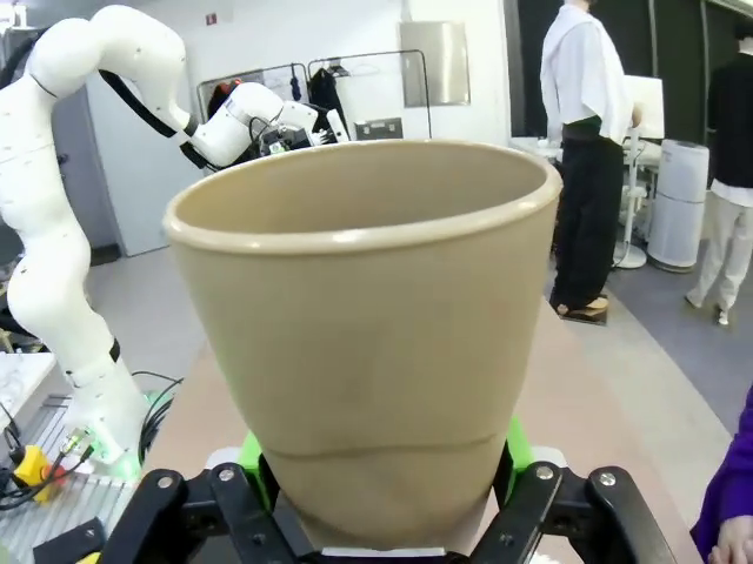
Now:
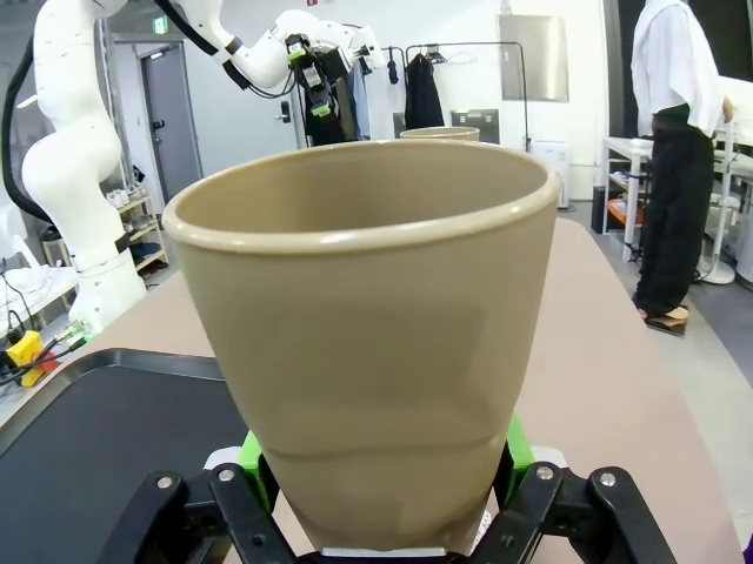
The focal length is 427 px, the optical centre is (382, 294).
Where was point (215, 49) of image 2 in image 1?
[173, 132]
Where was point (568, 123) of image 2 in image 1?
[471, 125]
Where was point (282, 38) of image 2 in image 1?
[240, 115]
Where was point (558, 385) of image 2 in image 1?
[568, 456]
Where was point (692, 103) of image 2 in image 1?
[603, 116]
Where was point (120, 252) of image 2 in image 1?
[115, 360]
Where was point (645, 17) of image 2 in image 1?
[556, 31]
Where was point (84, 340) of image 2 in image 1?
[91, 448]
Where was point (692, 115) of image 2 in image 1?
[604, 127]
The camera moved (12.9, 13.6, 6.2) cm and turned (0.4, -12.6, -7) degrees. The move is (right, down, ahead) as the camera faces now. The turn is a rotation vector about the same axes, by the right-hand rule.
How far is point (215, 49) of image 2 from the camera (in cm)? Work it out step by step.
Match in image 1: (173, 132)
Lens distortion: too large to triangulate
Estimated depth ≈ 66.5 cm
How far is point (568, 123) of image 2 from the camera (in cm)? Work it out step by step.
Match in image 1: (471, 125)
Lens distortion: too large to triangulate
Estimated depth ≈ 330.4 cm
